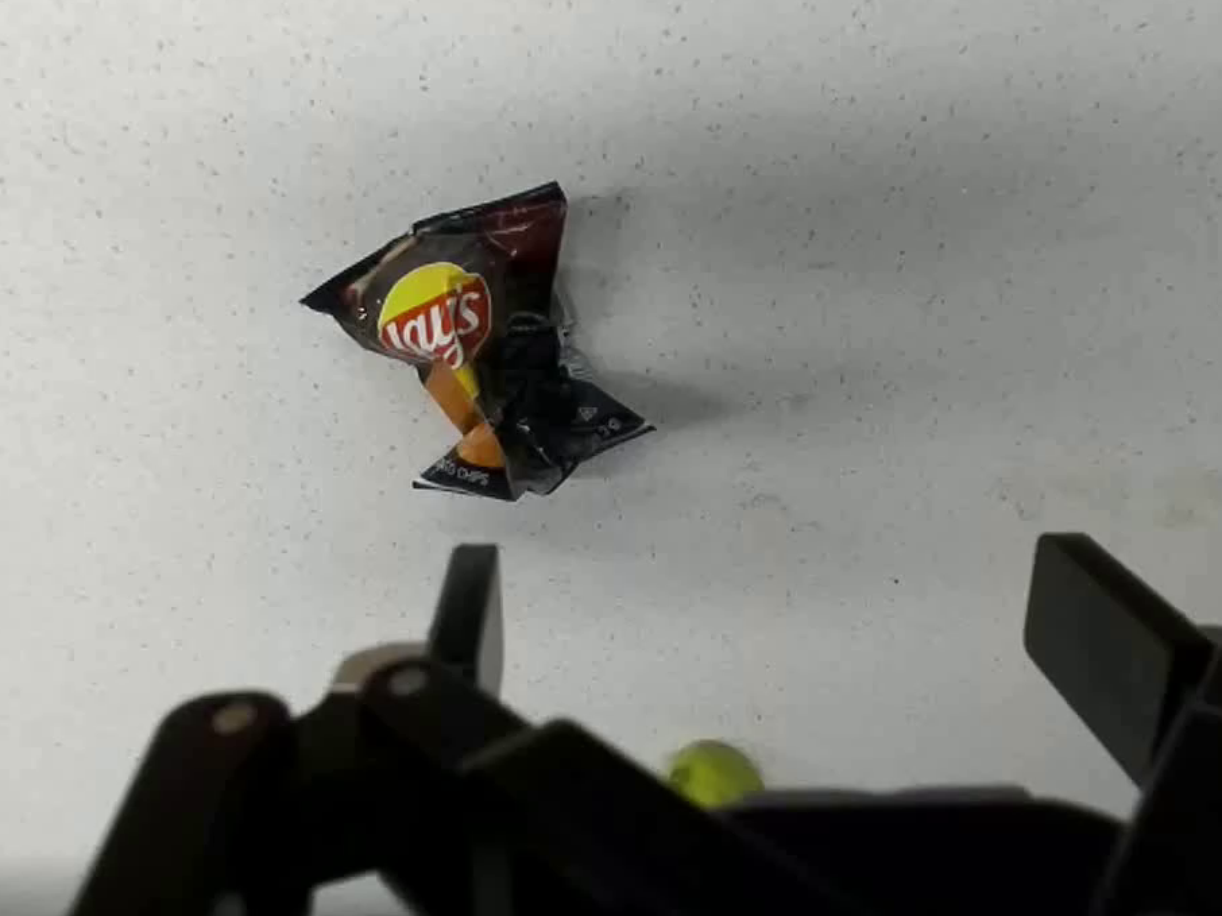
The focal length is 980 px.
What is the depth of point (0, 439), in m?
0.491
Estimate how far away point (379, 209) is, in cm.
44.6
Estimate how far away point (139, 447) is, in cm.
49.7
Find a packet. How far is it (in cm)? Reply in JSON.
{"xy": [447, 304], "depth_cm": 40.2}
